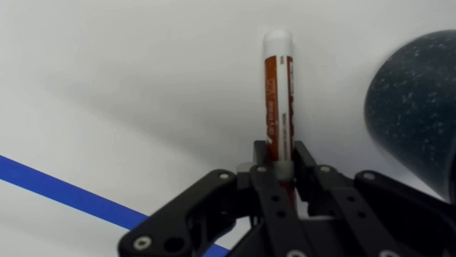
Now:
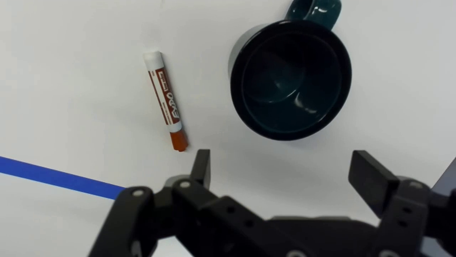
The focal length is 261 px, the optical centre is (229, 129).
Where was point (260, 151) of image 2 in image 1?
hidden
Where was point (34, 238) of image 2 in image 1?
out of view
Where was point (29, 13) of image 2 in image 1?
out of view
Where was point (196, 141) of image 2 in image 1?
hidden
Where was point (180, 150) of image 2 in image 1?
hidden
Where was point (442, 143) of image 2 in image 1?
out of view
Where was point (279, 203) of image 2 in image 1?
out of view
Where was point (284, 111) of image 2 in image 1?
out of view
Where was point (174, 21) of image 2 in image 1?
out of view
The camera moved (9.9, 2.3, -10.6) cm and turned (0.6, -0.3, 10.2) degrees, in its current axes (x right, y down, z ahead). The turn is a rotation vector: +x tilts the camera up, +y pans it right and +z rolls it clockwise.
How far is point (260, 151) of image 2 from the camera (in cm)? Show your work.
In image 1: hidden, so can't triangulate
Estimated depth ≈ 34.3 cm
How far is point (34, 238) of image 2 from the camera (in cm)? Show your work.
In image 1: out of view, so can't triangulate
Estimated depth ≈ 37.1 cm
